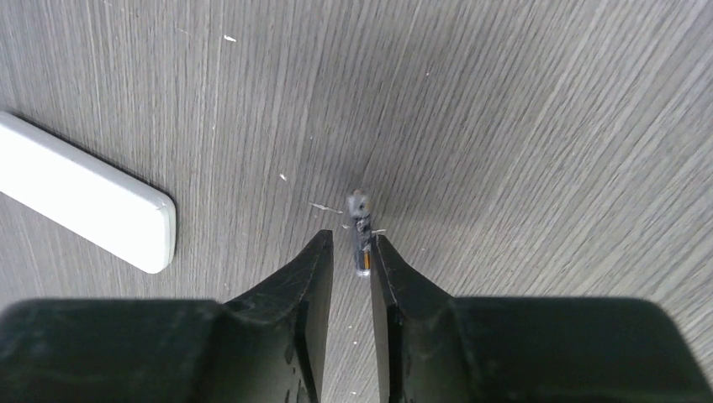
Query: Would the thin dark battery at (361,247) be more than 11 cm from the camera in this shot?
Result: yes
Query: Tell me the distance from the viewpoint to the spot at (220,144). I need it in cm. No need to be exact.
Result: The depth is 18 cm.
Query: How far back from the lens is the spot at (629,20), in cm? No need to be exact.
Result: That's 11 cm.
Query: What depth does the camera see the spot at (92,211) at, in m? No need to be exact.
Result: I'd estimate 0.21 m.
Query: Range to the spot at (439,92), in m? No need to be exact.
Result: 0.13 m, roughly.
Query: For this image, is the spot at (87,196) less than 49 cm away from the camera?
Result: yes
